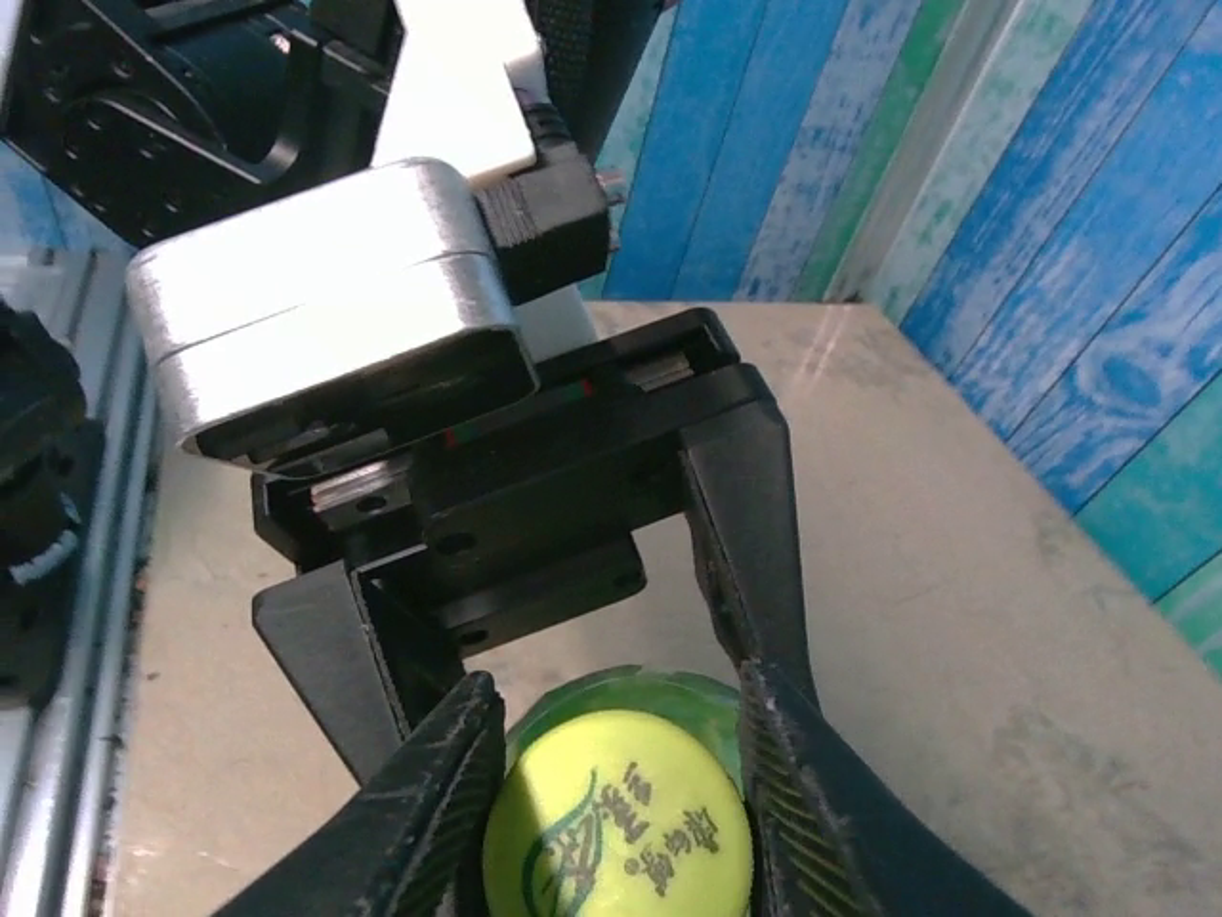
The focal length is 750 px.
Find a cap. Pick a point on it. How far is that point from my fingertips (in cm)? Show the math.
Where the fingertips would meet: pixel (622, 709), depth ≈ 9.6 cm
Cap: pixel (615, 828), depth ≈ 8.0 cm
Ahead = object depth − fingertip depth = 8.0 − 9.6 = -1.6 cm
Right of the fingertips ≈ -0.1 cm
Down from the fingertips ≈ 0.7 cm
Total distance = √(ahead² + right² + down²) = √((-1.6)² + (-0.1)² + 0.7²) = 1.7 cm
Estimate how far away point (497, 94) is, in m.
0.10
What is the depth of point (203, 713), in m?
0.38
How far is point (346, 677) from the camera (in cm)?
12.8
